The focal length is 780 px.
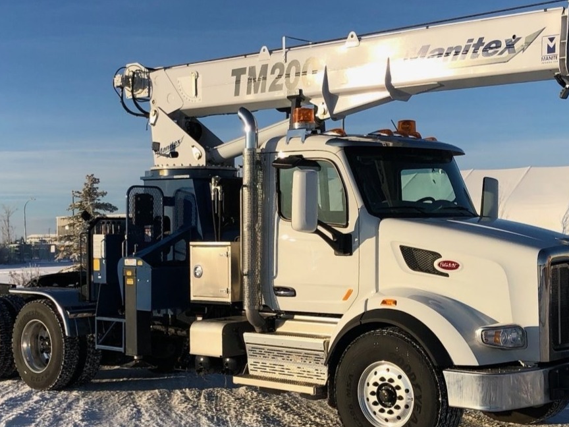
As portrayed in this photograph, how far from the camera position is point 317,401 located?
8.83 meters

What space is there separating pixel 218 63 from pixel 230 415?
411 cm

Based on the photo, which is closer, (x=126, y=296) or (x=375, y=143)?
(x=375, y=143)

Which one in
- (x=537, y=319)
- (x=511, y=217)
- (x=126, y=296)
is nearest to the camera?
(x=537, y=319)

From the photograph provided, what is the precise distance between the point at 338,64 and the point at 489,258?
118 inches

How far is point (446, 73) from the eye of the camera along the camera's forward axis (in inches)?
300

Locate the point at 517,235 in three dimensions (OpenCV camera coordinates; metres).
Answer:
(1.99, 0.19, 6.61)

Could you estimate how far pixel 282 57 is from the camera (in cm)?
879

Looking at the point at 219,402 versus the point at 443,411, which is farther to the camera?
the point at 219,402

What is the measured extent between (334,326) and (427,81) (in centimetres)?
261

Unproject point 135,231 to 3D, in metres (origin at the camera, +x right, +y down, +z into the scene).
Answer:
(-1.73, 0.21, 9.18)

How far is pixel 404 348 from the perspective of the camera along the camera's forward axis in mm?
6417

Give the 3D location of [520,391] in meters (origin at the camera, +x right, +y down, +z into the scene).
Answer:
(1.84, 1.39, 6.05)

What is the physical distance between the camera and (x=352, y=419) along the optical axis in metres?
6.70

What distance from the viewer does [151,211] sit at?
9122mm

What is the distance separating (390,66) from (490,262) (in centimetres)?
259

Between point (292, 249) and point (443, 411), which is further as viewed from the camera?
point (292, 249)

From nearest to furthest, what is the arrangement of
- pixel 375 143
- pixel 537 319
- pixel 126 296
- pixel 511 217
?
pixel 537 319 < pixel 375 143 < pixel 126 296 < pixel 511 217

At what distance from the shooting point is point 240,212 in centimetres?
802

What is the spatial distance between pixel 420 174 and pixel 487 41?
4.62ft

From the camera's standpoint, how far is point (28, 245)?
63.0 meters

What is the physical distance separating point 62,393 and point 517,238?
5838 millimetres

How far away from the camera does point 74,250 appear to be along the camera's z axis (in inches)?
1255
